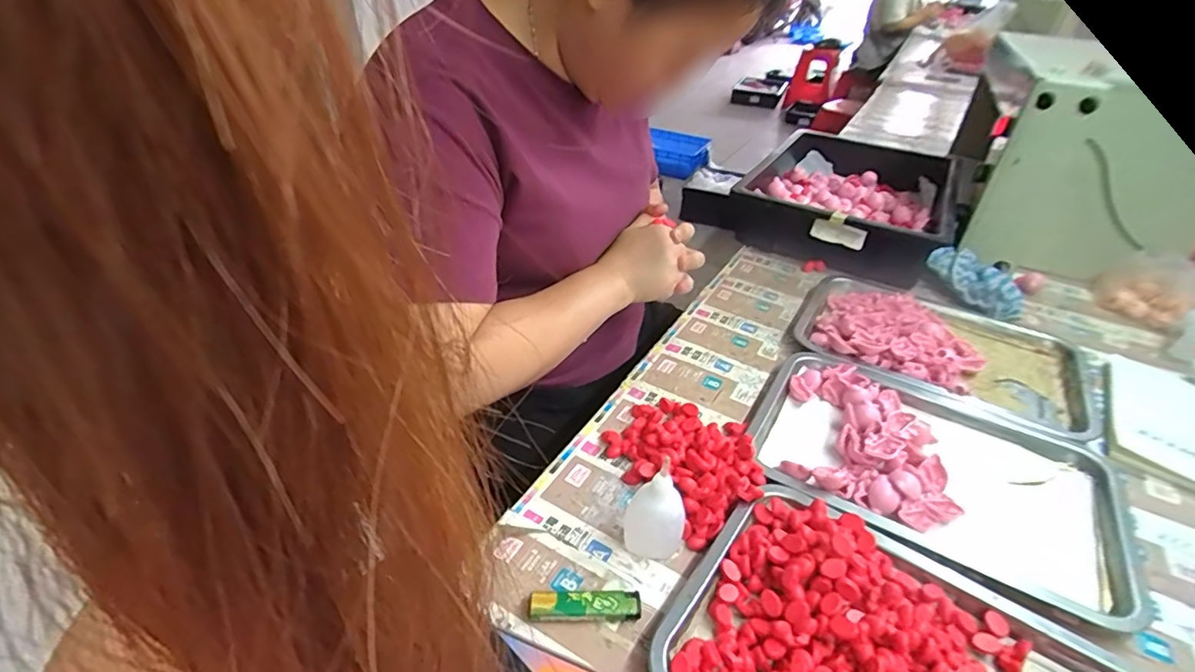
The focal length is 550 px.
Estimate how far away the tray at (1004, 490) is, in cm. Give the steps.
Opposite edges: (755, 415), (1153, 609)
Real size ≈ 42.0 cm
Size in pixels = √((1153 − 755)² + (609 − 415)²) = 443 px
Depth = focal length × real size ÷ size in pixels = 550 × 42.0 ÷ 443 = 52.1 cm
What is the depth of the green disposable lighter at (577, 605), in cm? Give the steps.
Opposite edges: (527, 605), (641, 605)
Real size ≈ 8.1 cm
Size in pixels = 641 − 527 = 114 px
Depth = focal length × real size ÷ size in pixels = 550 × 8.1 ÷ 114 = 39.1 cm
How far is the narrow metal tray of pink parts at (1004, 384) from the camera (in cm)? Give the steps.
Opposite edges: (795, 313), (1104, 422)
Real size ≈ 40.5 cm
Size in pixels = √((1104 − 795)² + (422 − 313)²) = 328 px
Depth = focal length × real size ÷ size in pixels = 550 × 40.5 ÷ 328 = 67.9 cm
